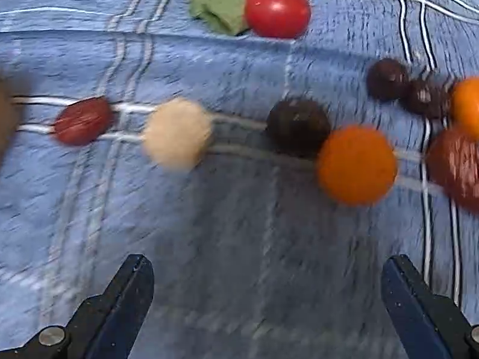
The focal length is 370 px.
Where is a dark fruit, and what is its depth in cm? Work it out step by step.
Pixel: (297, 126)
Opposite edges: (284, 153), (312, 98)
Span in pixels = √((312 − 284)² + (153 − 98)²) = 62 px
Real span ≈ 2.5 cm
Depth = focal length × real span / span in pixels = 370 × 2.5 / 62 = 14.9 cm
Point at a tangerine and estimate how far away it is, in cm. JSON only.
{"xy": [358, 165], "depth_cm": 13.4}
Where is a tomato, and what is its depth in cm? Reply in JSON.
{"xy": [276, 11], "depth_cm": 16.9}
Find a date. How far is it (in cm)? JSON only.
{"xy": [84, 120], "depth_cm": 14.6}
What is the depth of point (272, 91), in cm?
17.0
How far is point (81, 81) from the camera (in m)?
0.166
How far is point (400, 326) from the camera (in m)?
0.092
